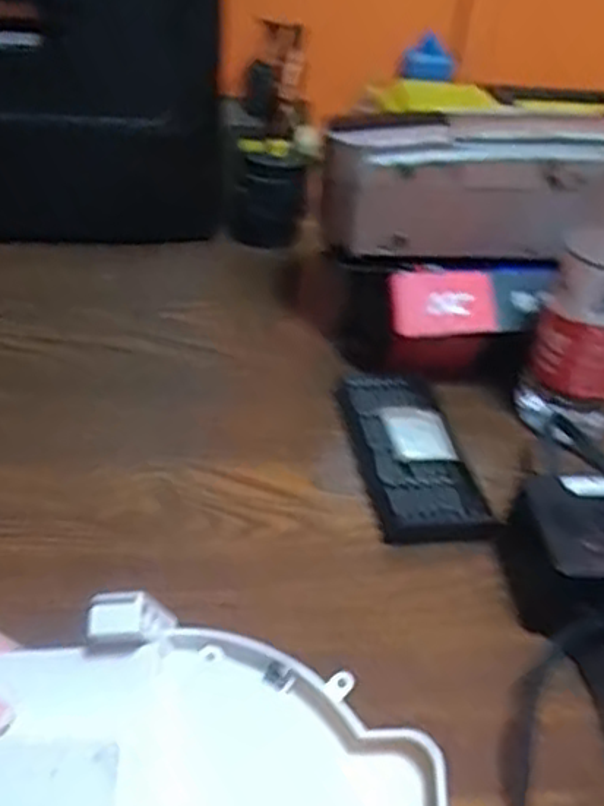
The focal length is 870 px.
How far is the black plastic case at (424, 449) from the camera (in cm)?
56.2
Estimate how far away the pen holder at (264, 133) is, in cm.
80.3
